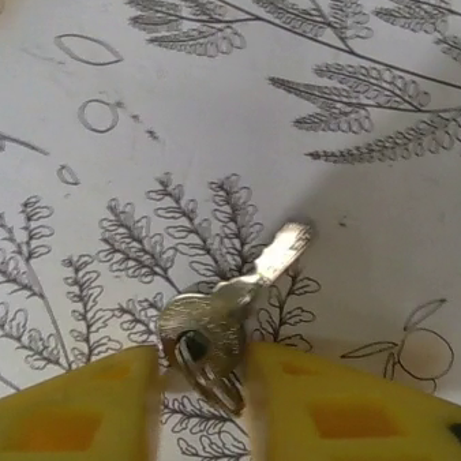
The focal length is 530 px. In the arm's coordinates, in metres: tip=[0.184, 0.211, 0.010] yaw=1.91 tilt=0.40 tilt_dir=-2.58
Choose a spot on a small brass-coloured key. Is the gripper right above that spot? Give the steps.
Small brass-coloured key: pixel (201, 328)
Spot straight below the gripper: (207, 370)
Gap right in the image: about -0.001 m
Gap up in the image: about 0.008 m
Image right, in the arm's axes = (cos(yaw), sin(yaw)) = (cos(1.91), sin(1.91)) = (-0.333, 0.943)
Image up, in the arm's axes = (-sin(yaw), cos(yaw)) = (-0.943, -0.333)
Move = gap right * image right + gap up * image up = -0.001 * (-0.333, 0.943) + 0.008 * (-0.943, -0.333) = (-0.007, -0.004) m
New position = tip + move = (0.184, 0.211) + (-0.007, -0.004) = (0.177, 0.207) m
Length of the move = sqrt((-0.007)^2 + (-0.004)^2) = 0.008 m
Lined up (within 0.02 m)? 0.008 < 0.02, so yes
